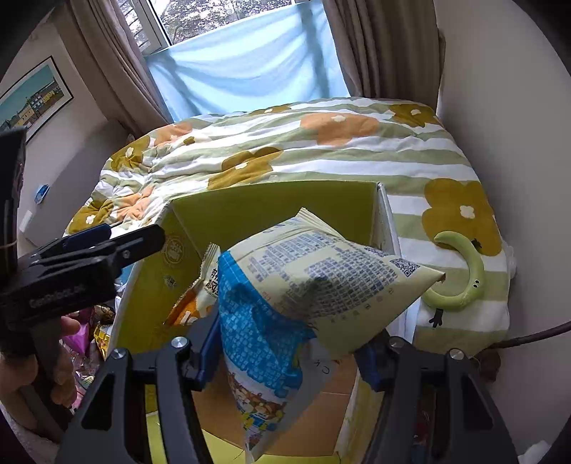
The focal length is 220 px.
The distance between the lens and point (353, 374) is 18.9 centimetres.
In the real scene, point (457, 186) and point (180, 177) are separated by 104.6 centimetres, point to point.
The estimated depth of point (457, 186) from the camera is 47.1 centimetres.
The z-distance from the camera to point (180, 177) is 86.2 centimetres.
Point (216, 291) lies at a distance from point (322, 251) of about 14.1 centimetres.
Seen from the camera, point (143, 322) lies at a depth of 19.0 centimetres.
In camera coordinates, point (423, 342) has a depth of 36.3 centimetres.
